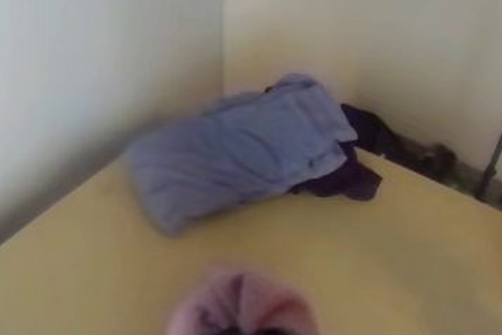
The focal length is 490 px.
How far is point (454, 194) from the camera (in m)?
0.698
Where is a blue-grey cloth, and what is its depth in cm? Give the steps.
Pixel: (227, 158)
Endpoints: (135, 189), (341, 112)
Size in pixels = sqrt((341 - 135)**2 + (189 - 112)**2) = 220 px
Real size ~ 30.6 cm
Distance = focal length * real size / size in pixels = 490 * 30.6 / 220 = 68.2 cm
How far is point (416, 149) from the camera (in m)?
1.968
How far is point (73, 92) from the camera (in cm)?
82.5
